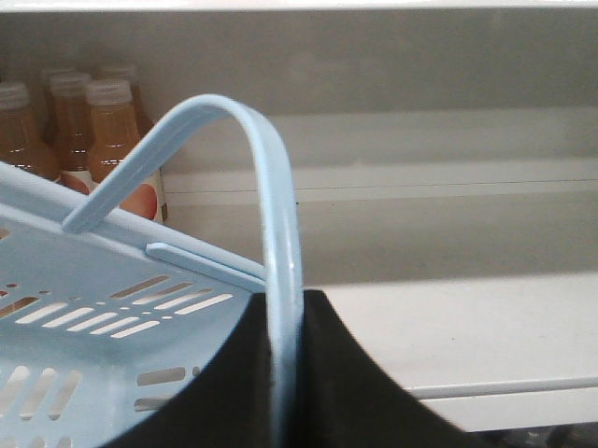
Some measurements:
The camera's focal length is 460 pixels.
does the spot at 580,99 sit further than 410 mm away from the lens
Reply YES or NO.

YES

Check which of the spot at 235,312 and the spot at 131,46 is farther from the camera.

The spot at 131,46

Need depth of the spot at 362,363 from the camera.

Roughly 82 mm

